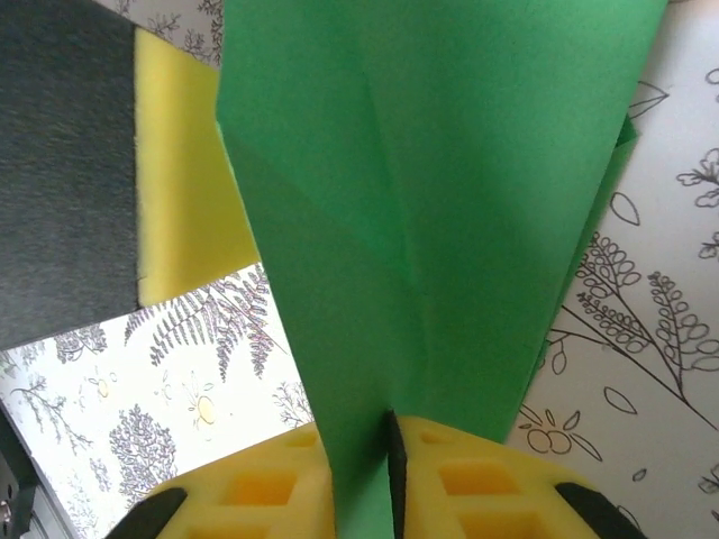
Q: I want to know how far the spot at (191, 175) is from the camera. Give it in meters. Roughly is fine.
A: 0.06 meters or so.
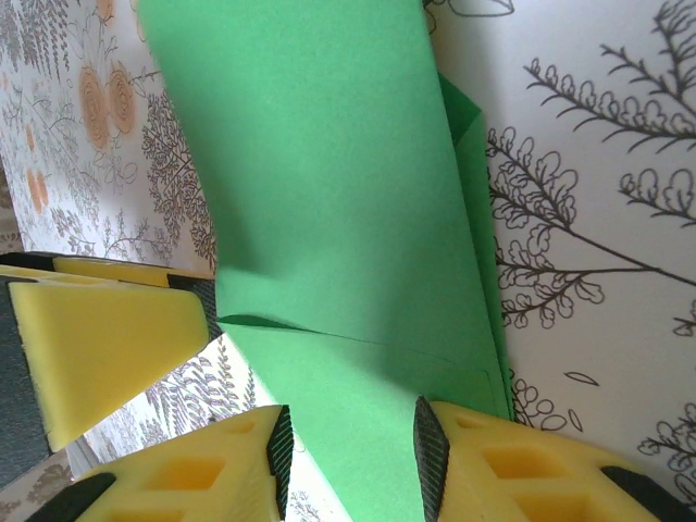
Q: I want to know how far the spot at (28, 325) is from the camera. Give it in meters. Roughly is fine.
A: 0.08 meters or so.
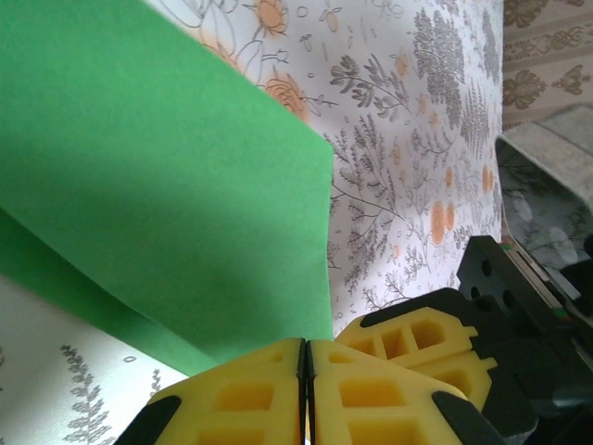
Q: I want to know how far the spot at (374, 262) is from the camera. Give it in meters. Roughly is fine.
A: 0.23 meters or so.
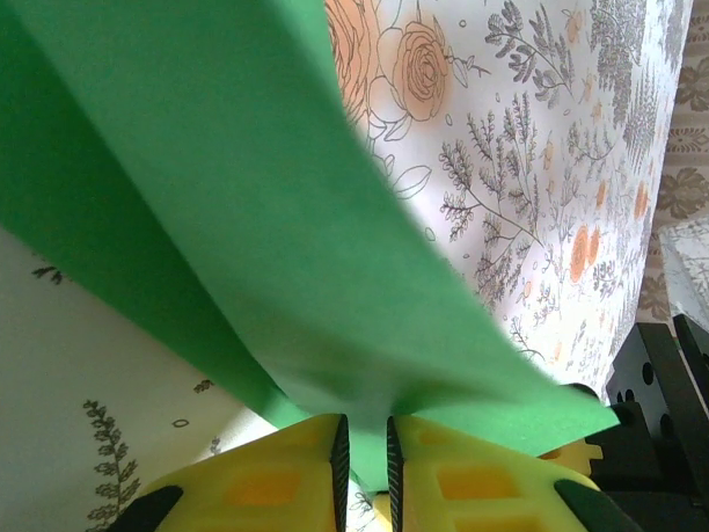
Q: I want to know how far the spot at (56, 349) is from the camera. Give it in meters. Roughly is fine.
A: 0.07 meters or so.
